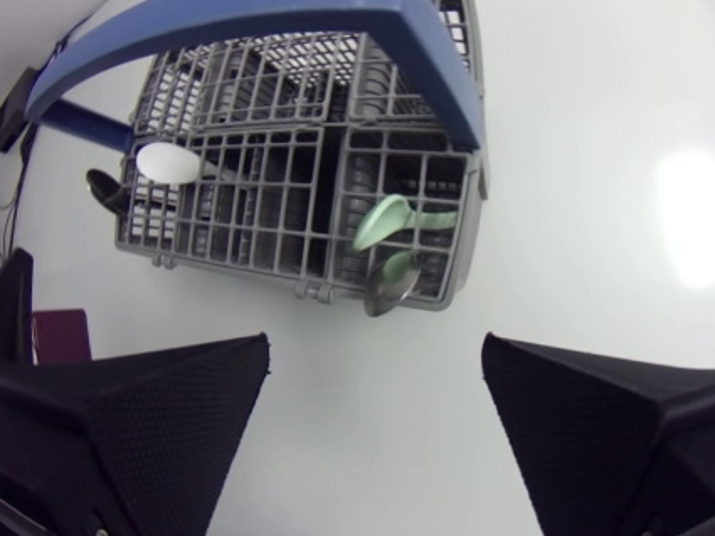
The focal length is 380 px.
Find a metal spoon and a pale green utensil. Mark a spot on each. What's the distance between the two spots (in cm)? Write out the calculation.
Metal spoon: pixel (392, 279), depth ≈ 14.2 cm
Pale green utensil: pixel (389, 217), depth ≈ 14.1 cm
Offset in the image plane ≈ 2.3 cm
Depth offset = 14.2 - 14.1 = 0.1 cm
Distance = √(offset in the image plane² + depth offset²) = √(2.3² + 0.1²) = 2.3 cm
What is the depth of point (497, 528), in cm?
23.5
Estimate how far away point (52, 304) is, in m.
0.44
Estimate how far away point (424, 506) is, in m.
0.25
